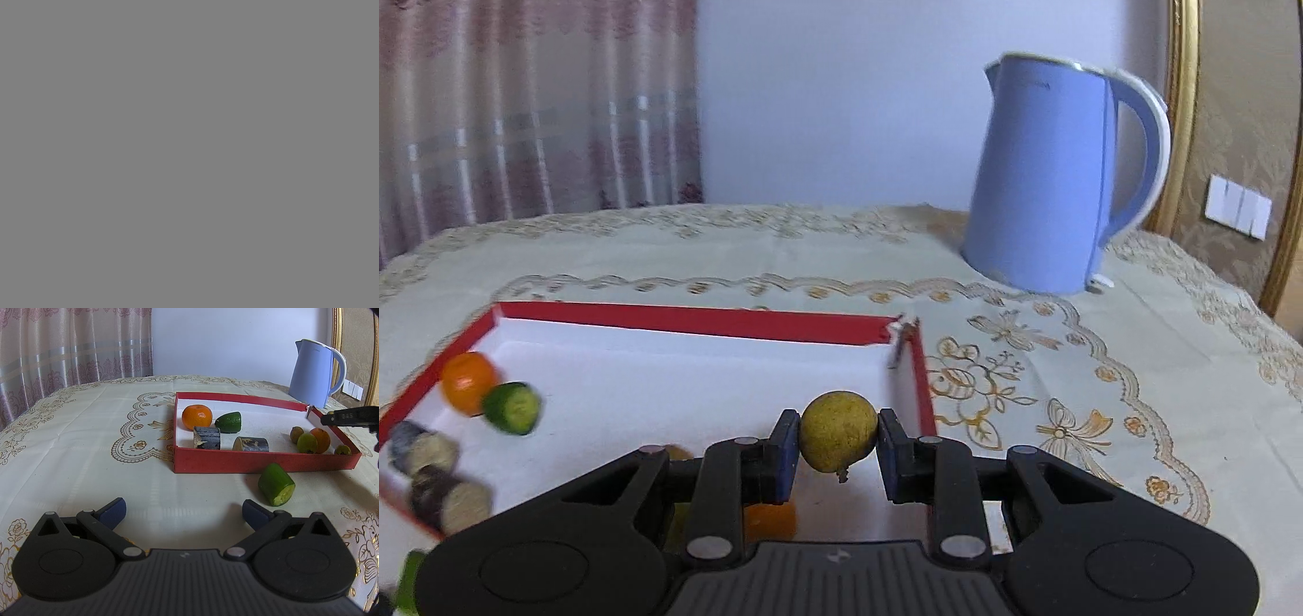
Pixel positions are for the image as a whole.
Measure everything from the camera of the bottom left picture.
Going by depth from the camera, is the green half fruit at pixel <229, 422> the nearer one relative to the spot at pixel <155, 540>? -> no
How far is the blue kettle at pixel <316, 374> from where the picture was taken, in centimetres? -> 40.5
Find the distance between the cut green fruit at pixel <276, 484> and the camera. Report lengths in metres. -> 0.146
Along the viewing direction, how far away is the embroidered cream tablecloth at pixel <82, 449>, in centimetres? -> 21.8
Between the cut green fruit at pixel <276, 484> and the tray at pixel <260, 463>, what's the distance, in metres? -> 0.036
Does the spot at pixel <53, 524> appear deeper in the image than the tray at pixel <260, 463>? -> no
